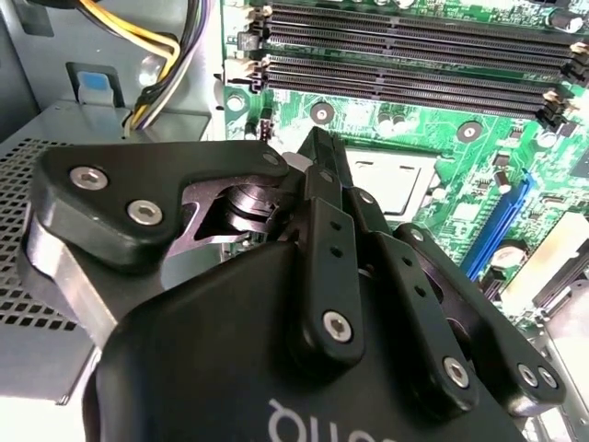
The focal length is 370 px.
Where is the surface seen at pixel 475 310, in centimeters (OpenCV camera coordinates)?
(5.3, 2.7, 10.6)

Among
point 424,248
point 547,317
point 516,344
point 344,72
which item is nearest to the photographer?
point 516,344

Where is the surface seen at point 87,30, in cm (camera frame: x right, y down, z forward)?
(-9.9, -9.1, 17.4)

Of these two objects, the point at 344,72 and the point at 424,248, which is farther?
the point at 344,72

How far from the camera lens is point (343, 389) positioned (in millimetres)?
67

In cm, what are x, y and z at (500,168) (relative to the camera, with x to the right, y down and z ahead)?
(11.3, -2.8, 19.7)

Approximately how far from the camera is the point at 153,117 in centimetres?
17.9

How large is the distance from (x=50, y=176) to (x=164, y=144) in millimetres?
33

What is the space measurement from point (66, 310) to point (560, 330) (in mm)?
327

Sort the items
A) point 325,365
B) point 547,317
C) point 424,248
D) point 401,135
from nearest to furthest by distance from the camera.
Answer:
point 325,365
point 424,248
point 401,135
point 547,317

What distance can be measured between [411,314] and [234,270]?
4.1cm

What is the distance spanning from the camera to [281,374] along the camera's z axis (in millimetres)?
63

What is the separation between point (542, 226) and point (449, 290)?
0.15 meters

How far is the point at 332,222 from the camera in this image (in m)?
0.10

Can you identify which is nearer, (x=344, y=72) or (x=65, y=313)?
(x=65, y=313)

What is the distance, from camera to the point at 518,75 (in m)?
0.16

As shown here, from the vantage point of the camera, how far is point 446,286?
4.50 inches

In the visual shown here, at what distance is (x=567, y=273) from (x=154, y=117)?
0.874 feet

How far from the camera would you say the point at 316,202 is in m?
0.10

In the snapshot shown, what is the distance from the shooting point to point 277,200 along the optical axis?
12.1 cm

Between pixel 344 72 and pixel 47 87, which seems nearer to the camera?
pixel 344 72

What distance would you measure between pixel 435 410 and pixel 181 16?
0.18m

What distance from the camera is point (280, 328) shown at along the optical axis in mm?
71
